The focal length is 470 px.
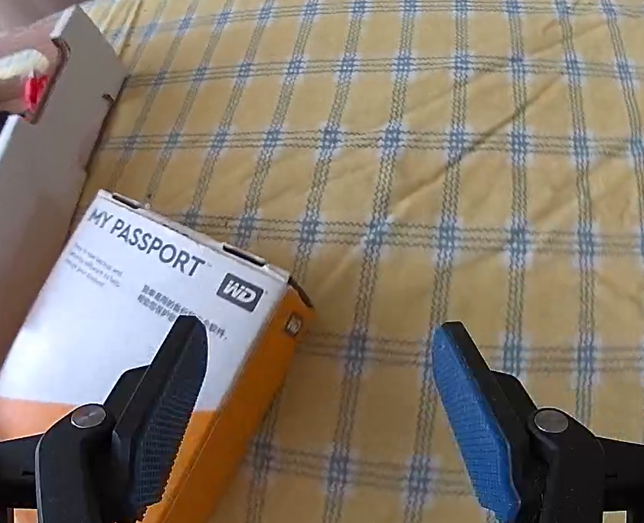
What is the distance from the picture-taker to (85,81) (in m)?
0.228

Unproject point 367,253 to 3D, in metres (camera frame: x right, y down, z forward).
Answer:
(0.019, -0.003, 0.190)

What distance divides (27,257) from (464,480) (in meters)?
0.216

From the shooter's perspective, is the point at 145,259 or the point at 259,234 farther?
the point at 259,234

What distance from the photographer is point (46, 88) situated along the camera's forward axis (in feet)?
0.677

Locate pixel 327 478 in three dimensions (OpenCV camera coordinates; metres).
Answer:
(0.002, 0.082, 0.163)

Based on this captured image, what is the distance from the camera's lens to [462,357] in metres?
0.101

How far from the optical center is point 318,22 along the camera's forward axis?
243 mm

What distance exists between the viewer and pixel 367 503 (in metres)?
0.157

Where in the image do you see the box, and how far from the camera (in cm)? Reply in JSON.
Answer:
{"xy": [148, 300], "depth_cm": 15.8}

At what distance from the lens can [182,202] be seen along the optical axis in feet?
0.724

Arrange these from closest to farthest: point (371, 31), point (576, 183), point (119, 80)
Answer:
point (576, 183) → point (371, 31) → point (119, 80)

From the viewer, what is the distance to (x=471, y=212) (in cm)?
18.5

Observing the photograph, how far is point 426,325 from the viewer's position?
175 millimetres

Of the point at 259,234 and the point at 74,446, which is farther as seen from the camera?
the point at 259,234

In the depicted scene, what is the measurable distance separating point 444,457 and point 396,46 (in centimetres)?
19.4

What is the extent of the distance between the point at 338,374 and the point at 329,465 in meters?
0.036

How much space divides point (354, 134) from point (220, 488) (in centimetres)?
16.3
